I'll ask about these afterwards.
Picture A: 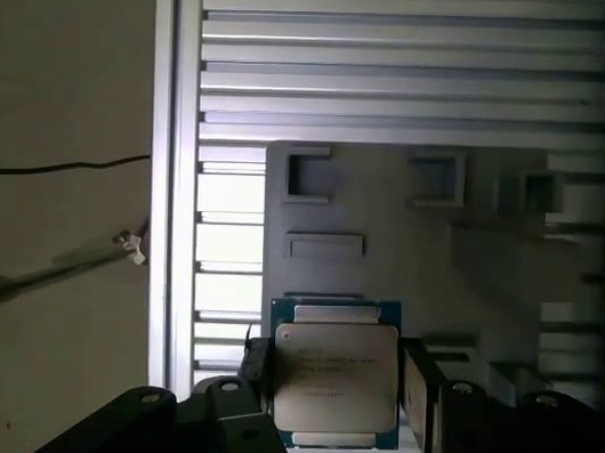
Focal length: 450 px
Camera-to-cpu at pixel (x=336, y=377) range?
15.5 centimetres

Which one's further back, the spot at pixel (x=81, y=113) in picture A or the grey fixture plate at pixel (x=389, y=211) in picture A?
The spot at pixel (x=81, y=113) in picture A

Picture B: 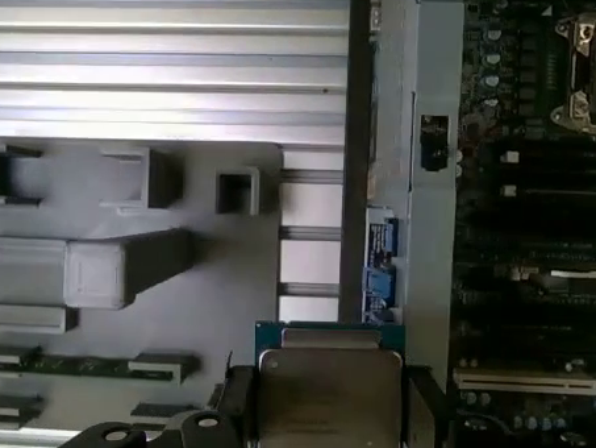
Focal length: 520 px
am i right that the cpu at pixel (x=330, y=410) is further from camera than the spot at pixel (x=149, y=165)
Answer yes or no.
No

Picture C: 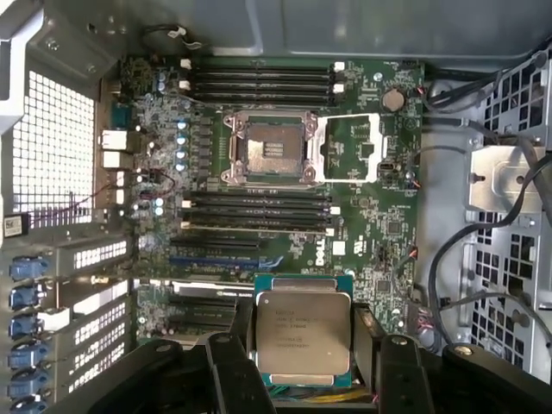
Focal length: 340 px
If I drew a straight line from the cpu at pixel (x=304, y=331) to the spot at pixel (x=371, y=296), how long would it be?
20.4 centimetres

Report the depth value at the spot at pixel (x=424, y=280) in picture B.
18.9 centimetres

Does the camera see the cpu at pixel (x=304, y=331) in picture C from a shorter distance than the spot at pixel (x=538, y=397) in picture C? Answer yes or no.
No

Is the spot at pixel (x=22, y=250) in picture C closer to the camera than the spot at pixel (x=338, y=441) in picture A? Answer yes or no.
No

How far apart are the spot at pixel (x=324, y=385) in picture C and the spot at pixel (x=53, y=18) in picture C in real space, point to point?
27.2 centimetres

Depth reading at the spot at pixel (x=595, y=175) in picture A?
35.1 centimetres

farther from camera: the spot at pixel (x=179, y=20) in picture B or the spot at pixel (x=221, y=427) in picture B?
The spot at pixel (x=179, y=20) in picture B

